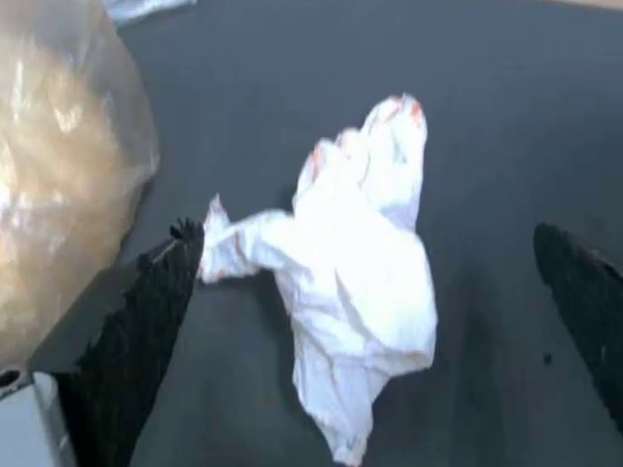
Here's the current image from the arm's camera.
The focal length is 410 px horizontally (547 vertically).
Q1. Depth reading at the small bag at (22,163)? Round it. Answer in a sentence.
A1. Seen from the camera, the small bag at (22,163) lies at a depth of 11 cm.

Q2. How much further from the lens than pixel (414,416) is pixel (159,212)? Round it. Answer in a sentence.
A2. The camera's distance to pixel (159,212) is greater than its distance to pixel (414,416) by 3 cm.

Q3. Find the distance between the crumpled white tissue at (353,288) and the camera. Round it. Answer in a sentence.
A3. The range from the camera to the crumpled white tissue at (353,288) is 10 cm.

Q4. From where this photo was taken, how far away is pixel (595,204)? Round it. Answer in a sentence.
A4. The z-distance from the camera to pixel (595,204) is 15 cm.

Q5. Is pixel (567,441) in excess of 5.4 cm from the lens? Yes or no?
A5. yes

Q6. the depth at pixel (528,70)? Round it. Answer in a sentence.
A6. From the viewpoint of this photo, pixel (528,70) is 18 cm away.

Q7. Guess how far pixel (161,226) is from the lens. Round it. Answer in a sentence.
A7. Pixel (161,226) appears at a camera distance of 14 cm.

